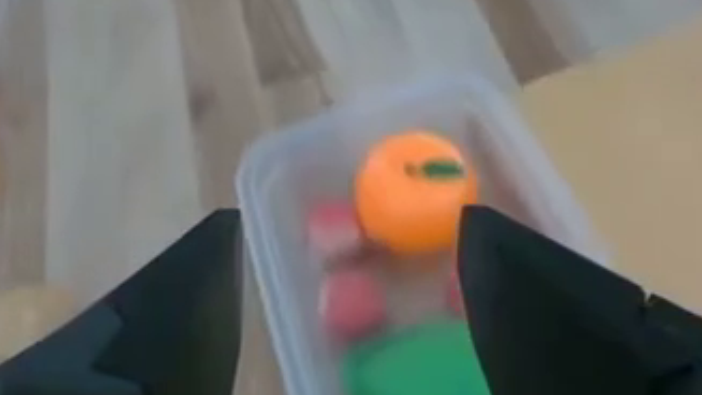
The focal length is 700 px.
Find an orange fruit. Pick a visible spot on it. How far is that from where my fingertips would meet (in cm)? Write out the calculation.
Where the fingertips would meet: at (354, 233), depth ≈ 10.9 cm
Orange fruit: at (413, 189), depth ≈ 28.6 cm
Ahead = object depth - fingertip depth = 28.6 - 10.9 = 17.7 cm
Right of the fingertips ≈ 4.1 cm
Down from the fingertips ≈ 1.2 cm
Straight-line distance = √(ahead² + right² + down²) = √(17.7² + 4.1² + 1.2²) = 18.2 cm
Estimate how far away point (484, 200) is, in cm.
31.4
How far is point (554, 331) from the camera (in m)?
0.075
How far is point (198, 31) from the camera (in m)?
0.439
